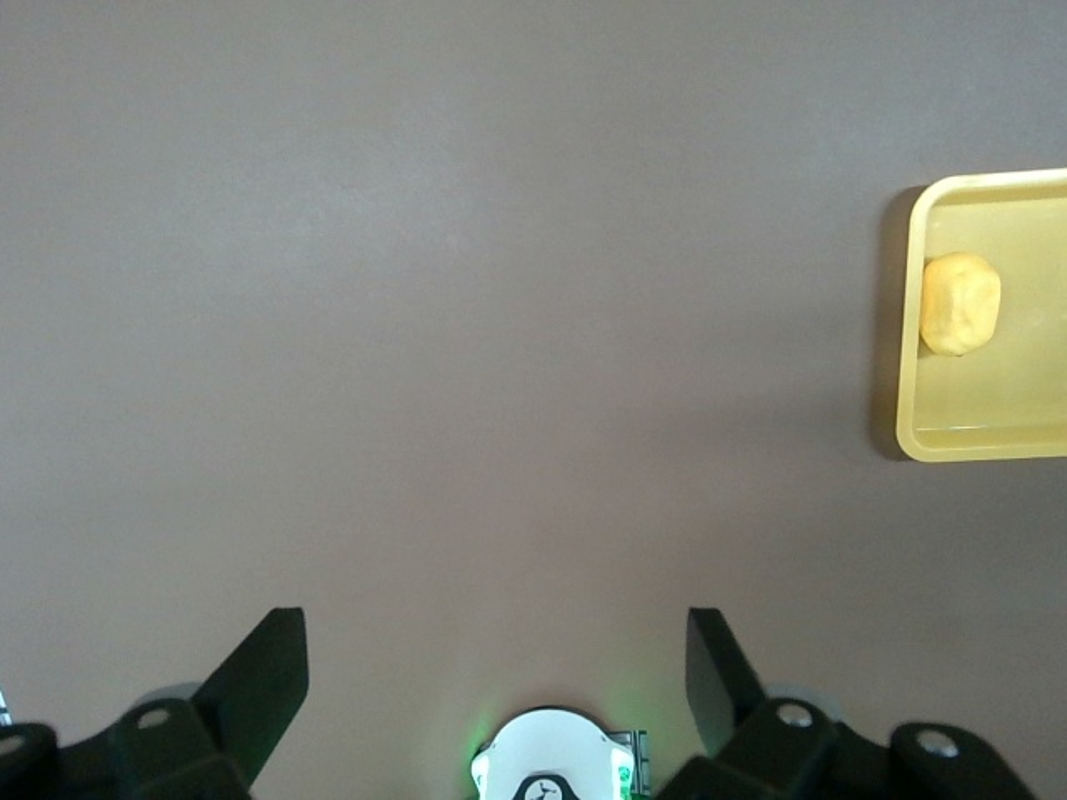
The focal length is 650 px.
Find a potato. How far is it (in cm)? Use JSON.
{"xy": [962, 304], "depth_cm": 56.7}
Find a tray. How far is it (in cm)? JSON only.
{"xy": [994, 442], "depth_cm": 61.8}
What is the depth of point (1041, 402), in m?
0.618
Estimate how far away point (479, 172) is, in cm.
59.9
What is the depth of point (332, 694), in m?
0.740
